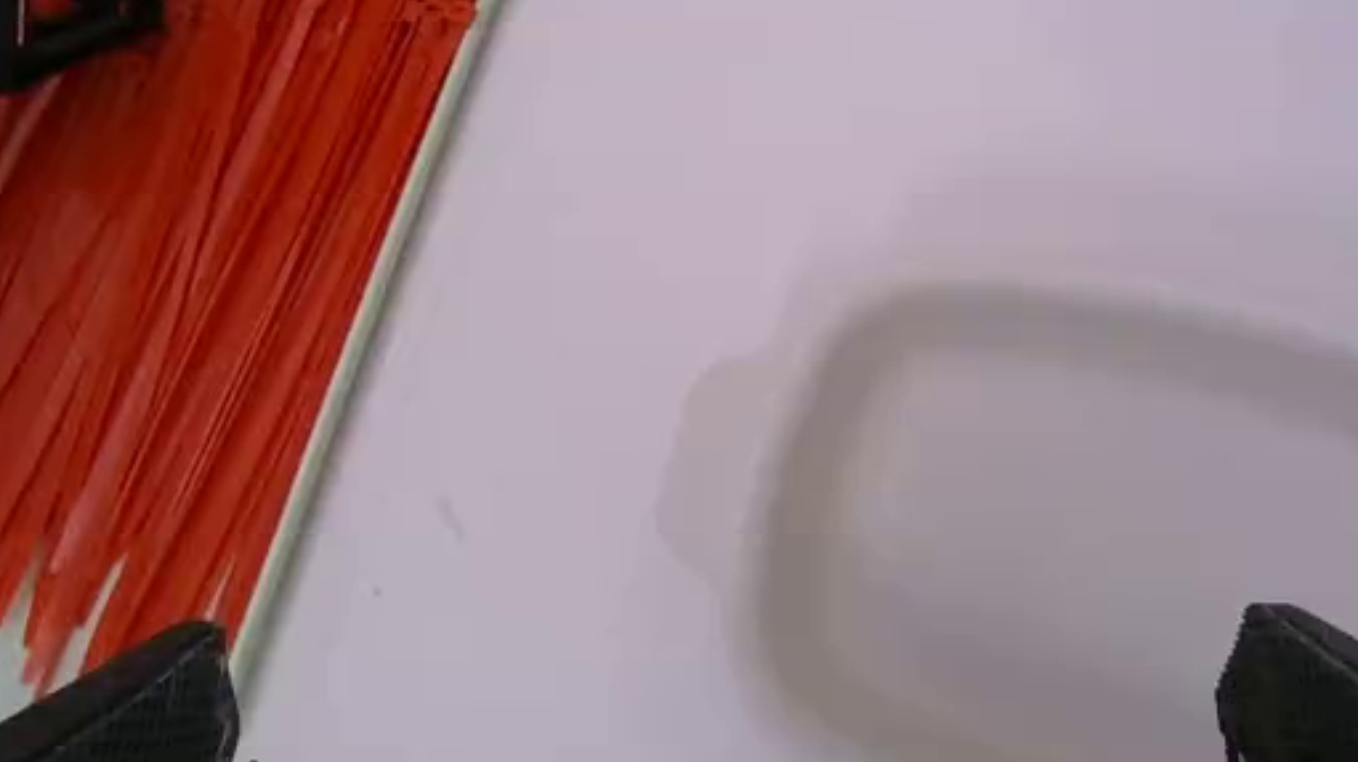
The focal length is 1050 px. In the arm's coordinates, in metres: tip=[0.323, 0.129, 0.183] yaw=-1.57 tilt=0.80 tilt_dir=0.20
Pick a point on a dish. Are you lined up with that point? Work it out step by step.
Dish: at (1125, 548)
Spot straight below the gripper: (892, 650)
Error right in the image ~ 0.067 m
Error up in the image ~ 0.027 m
Image right, in the arm's axes = (cos(yaw), sin(yaw)) = (cos(-1.57), sin(-1.57)) = (0.001, -1.000)
Image up, in the arm's axes = (-sin(yaw), cos(yaw)) = (1.000, 0.001)
Move = error right * image right + error up * image up = 0.067 * (0.001, -1.000) + 0.027 * (1.000, 0.001) = (0.027, -0.067) m
New position = tip + move = (0.323, 0.129) + (0.027, -0.067) = (0.350, 0.062) m
Length of the move = sqrt(0.027**2 + (-0.067)**2) = 0.072 m
Lined up (within 0.02 m)? 0.072 >= 0.02, so no
